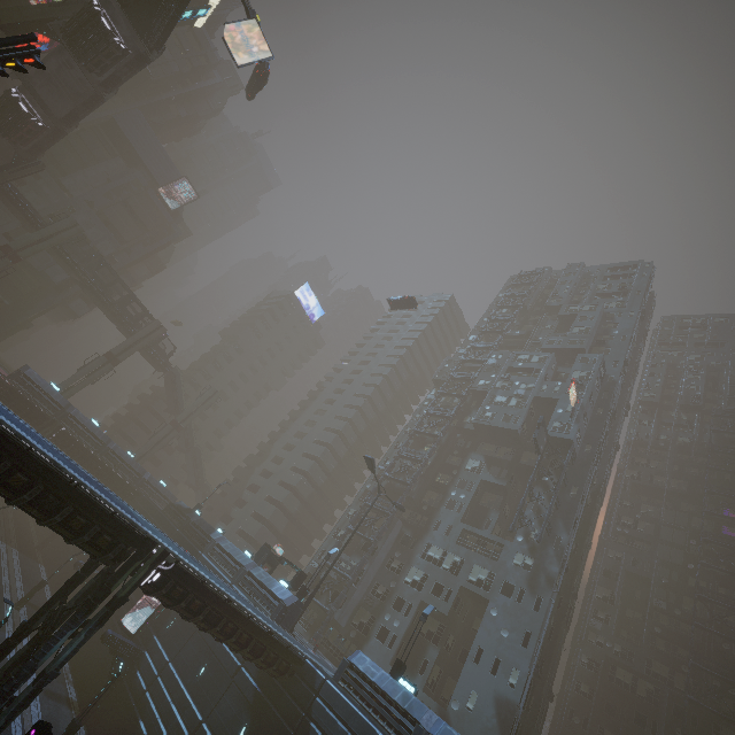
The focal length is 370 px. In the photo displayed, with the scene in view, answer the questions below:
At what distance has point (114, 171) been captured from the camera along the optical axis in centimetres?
6625

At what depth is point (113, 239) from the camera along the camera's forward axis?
6138 centimetres

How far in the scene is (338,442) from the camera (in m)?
63.4

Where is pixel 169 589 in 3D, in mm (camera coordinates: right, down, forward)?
(-9114, 10223, 16906)

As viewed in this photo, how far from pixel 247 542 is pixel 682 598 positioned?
192 feet

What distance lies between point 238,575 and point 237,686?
815 centimetres

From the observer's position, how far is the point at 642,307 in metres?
58.2

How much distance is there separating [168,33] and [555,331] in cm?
6064

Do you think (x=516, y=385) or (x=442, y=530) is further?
(x=516, y=385)

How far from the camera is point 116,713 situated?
2550 centimetres

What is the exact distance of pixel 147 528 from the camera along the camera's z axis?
16359 mm

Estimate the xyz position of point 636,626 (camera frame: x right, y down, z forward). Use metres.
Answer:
(36.07, 34.68, 49.22)

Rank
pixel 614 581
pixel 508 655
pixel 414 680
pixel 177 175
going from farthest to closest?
pixel 177 175 > pixel 614 581 > pixel 414 680 > pixel 508 655

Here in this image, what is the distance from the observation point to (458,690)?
97.8 ft

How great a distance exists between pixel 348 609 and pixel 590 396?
121 feet

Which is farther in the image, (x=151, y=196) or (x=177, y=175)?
(x=177, y=175)

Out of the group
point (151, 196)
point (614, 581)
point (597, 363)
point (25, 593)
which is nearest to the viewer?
point (25, 593)

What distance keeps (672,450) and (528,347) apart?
30.7m

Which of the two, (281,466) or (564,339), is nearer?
(564,339)

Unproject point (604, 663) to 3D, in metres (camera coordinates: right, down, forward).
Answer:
(28.72, 35.81, 44.50)

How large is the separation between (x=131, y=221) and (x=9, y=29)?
3537 centimetres

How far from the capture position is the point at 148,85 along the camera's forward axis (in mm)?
75938

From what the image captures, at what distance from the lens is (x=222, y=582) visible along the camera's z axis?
2119 cm
